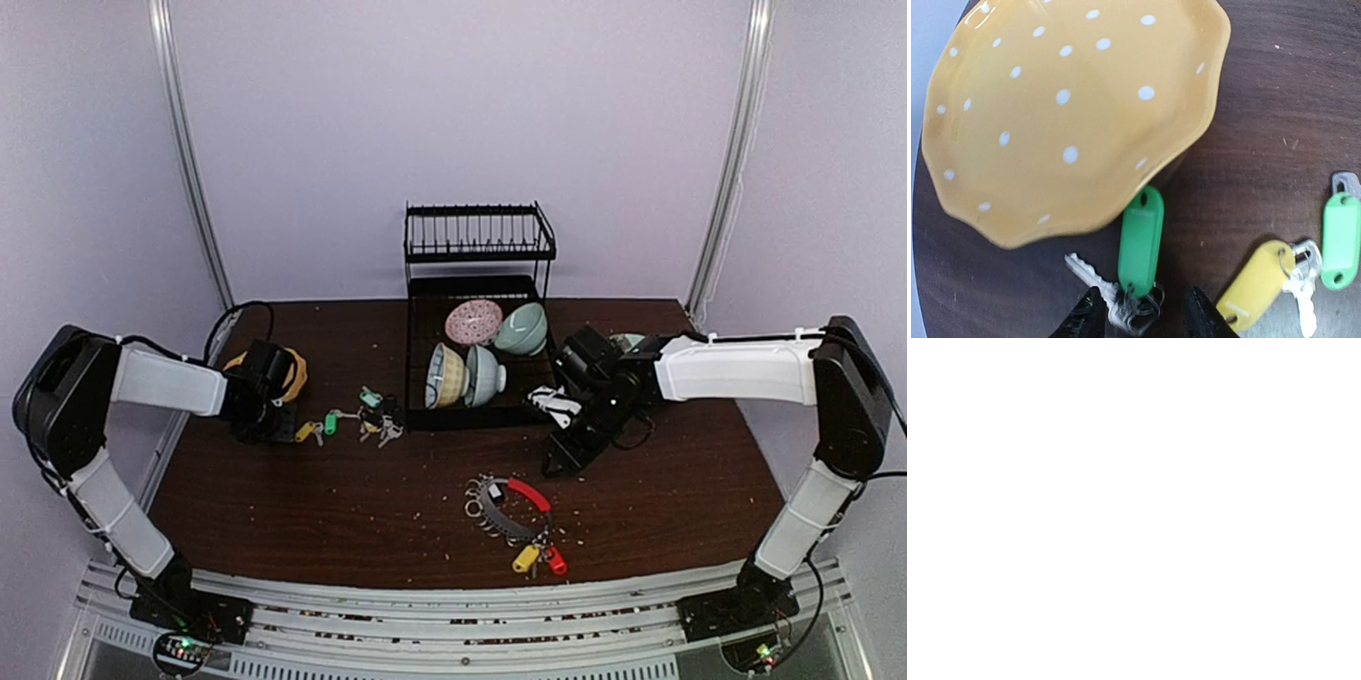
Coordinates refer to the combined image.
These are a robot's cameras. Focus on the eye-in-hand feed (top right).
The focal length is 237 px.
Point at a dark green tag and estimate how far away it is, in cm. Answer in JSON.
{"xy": [1141, 243], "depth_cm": 9.9}
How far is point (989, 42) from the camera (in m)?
0.119
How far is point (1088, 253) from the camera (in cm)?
10.8
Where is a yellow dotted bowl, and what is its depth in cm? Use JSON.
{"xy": [1066, 105], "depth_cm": 10.5}
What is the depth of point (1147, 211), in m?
0.099
